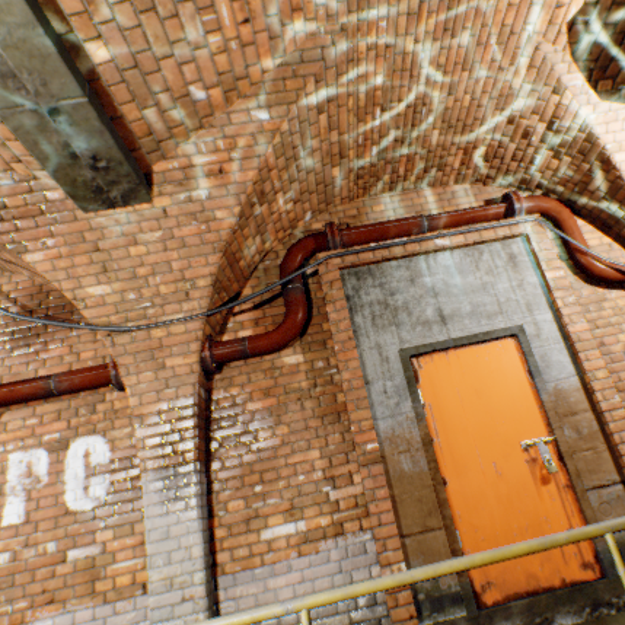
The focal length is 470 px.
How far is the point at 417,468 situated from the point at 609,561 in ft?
5.47

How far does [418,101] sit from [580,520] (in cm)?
388

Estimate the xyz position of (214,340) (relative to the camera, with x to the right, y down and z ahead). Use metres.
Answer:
(-0.93, 0.27, 4.68)

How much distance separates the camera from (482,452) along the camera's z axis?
3.97 metres

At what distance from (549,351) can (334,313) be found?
2.10 m

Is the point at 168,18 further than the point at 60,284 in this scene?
No

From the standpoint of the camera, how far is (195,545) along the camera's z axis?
3788mm

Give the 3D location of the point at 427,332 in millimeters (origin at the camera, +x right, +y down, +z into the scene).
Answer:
(1135, 201, 4443)

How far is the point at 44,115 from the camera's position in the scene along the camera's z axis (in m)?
3.20

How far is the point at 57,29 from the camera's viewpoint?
9.40ft

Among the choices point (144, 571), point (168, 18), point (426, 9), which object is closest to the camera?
point (168, 18)

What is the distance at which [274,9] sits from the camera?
3171 millimetres

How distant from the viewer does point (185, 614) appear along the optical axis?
3.61 metres

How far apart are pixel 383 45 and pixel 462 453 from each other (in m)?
3.42

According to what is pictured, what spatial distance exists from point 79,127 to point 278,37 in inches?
58.9

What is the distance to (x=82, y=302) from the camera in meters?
4.31

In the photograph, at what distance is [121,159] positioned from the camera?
362 centimetres

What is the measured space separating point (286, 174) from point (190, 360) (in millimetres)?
1898

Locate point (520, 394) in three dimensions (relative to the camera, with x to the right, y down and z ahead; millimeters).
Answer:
(1944, 760, 4144)

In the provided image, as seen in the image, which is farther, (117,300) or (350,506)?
(117,300)

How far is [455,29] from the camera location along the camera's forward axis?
3.52 m

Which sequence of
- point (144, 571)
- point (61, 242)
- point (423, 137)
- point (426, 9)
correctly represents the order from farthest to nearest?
point (423, 137), point (61, 242), point (144, 571), point (426, 9)

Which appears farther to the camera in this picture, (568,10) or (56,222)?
(56,222)
